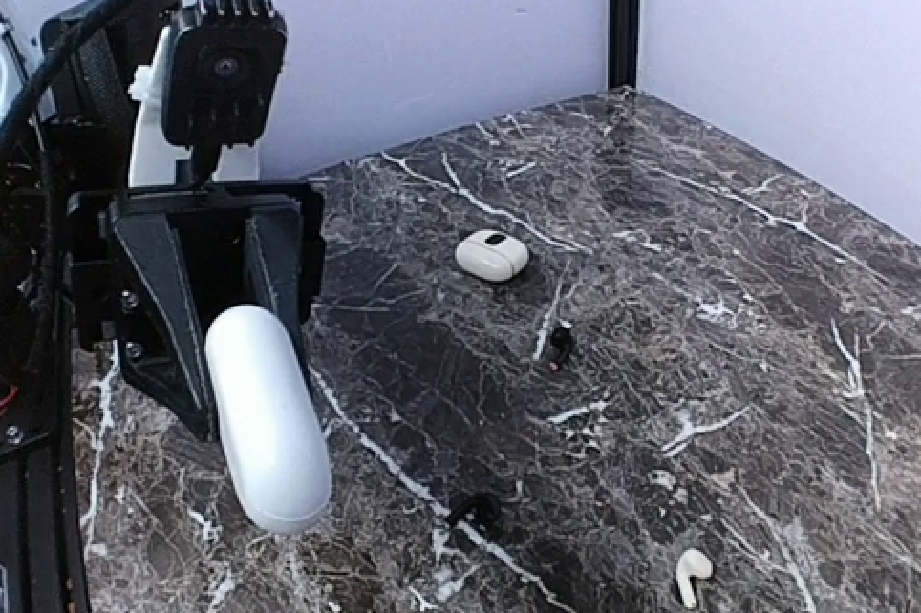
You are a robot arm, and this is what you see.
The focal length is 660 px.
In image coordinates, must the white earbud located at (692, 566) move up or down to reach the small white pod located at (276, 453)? up
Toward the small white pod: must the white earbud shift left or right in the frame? left
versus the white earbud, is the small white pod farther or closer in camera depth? closer
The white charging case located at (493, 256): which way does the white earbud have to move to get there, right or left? left
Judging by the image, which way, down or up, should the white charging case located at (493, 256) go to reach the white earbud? down
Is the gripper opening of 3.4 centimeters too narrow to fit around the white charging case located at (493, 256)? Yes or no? yes
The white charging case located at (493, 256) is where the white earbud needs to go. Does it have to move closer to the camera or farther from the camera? farther
